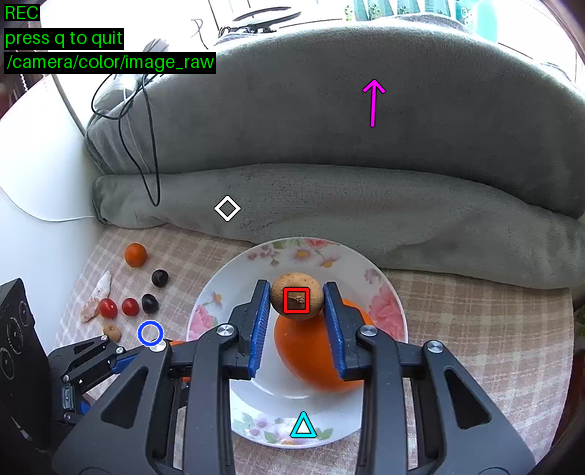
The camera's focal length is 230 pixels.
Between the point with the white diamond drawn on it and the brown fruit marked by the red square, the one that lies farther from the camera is the point with the white diamond drawn on it.
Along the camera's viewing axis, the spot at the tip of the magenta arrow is 12.7 cm out.
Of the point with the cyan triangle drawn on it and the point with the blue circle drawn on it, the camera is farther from the point with the blue circle drawn on it.
